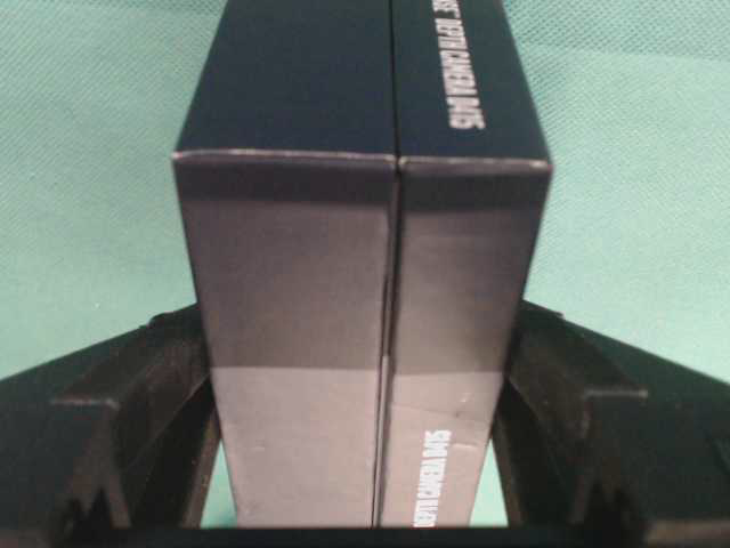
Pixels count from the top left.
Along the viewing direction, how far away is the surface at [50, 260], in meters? approximately 0.253 meters
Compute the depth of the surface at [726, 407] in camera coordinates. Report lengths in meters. approximately 0.088 meters
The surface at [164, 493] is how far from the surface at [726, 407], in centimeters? approximately 8.8 centimeters
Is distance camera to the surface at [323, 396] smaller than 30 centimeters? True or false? true
